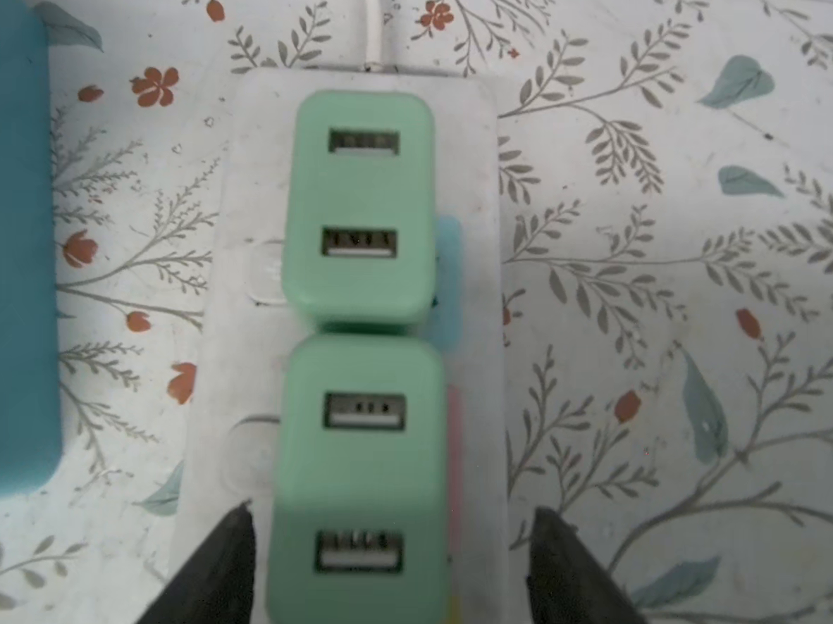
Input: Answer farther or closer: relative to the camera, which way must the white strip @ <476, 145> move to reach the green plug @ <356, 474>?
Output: closer
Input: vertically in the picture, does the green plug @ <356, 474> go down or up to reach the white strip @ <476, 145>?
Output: up
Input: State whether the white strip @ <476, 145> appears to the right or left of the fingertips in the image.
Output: right
